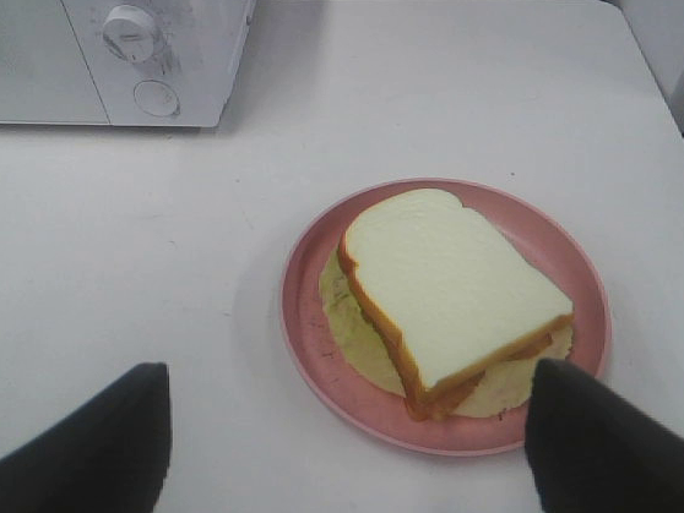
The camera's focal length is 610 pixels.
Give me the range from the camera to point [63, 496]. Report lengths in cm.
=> 7.8
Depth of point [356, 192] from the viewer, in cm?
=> 44.6
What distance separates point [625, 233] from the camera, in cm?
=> 45.9
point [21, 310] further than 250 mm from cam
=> Yes
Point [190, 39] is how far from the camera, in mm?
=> 459
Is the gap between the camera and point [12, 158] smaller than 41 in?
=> Yes
